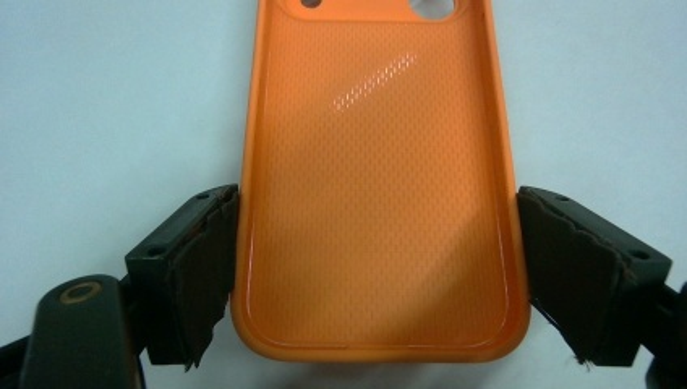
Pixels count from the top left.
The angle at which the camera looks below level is 73°.
